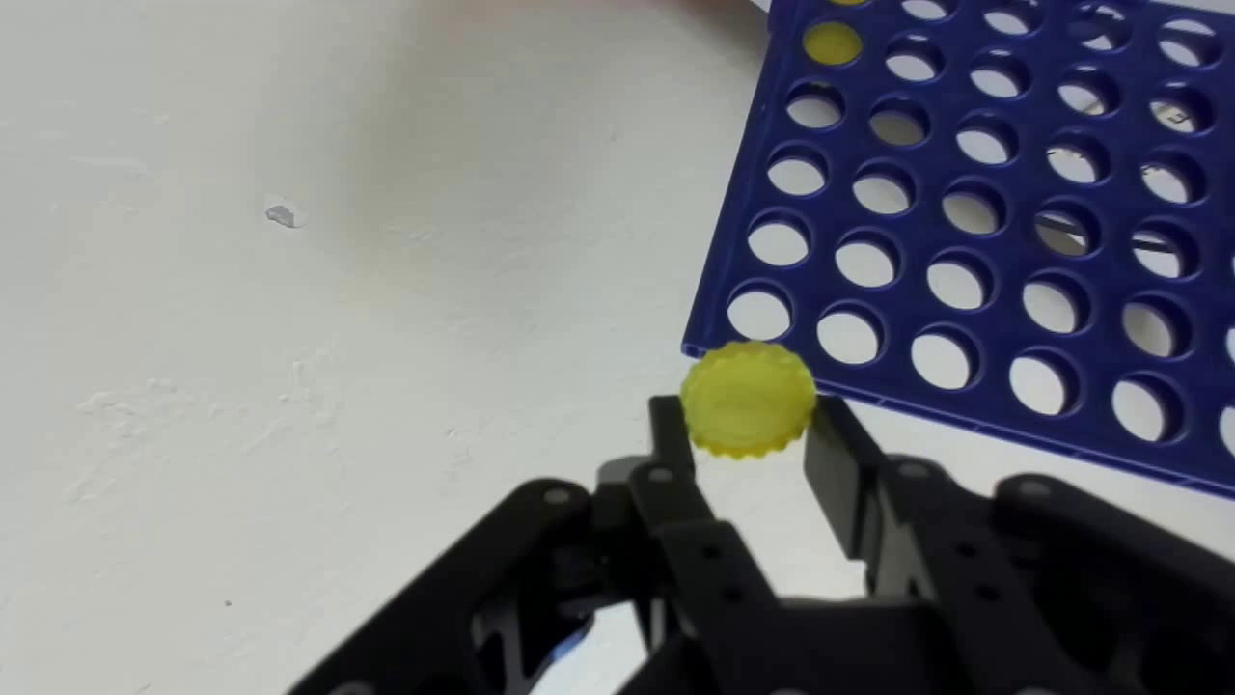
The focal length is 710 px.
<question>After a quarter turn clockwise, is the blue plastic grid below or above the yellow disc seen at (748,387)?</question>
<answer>below</answer>
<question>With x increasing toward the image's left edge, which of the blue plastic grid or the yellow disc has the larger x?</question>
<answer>the yellow disc</answer>
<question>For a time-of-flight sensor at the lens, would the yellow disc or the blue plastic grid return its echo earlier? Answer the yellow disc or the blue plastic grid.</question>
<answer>the yellow disc</answer>
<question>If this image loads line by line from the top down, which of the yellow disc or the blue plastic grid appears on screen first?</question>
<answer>the blue plastic grid</answer>
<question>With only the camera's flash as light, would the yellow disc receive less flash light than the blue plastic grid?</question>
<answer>no</answer>
